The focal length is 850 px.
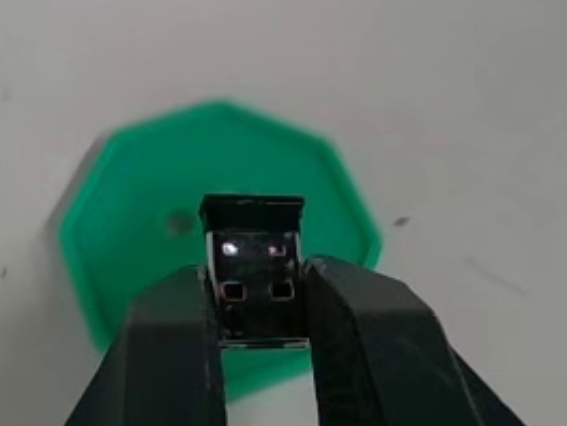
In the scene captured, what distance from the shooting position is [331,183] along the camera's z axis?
5.44 inches

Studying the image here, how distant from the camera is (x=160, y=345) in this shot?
79 millimetres

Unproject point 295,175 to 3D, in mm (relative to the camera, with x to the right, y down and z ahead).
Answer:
(2, -6, 138)

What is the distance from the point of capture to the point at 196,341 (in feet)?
0.26

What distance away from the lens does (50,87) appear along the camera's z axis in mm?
149

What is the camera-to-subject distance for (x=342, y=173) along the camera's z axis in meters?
0.14

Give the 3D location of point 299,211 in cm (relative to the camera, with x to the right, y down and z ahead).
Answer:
(0.2, 0.0, 10.1)

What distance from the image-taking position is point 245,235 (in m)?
0.10

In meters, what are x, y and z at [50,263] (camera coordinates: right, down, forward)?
(-0.037, 0.008, 0.132)

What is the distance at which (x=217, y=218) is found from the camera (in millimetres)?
100

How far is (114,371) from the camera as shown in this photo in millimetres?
75

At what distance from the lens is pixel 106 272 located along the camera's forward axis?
0.413 feet
